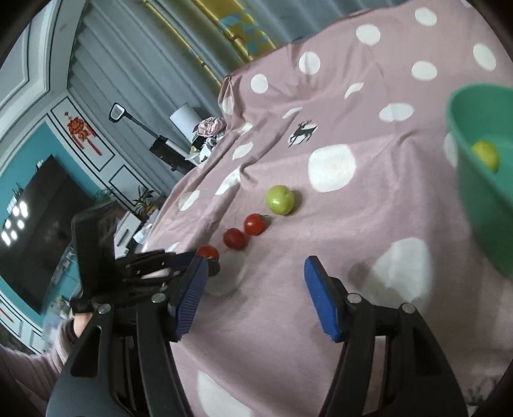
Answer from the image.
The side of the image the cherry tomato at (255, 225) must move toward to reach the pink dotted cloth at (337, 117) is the right.
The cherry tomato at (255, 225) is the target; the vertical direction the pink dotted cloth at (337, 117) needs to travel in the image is down.
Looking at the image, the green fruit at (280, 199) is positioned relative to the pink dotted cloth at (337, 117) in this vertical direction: down.
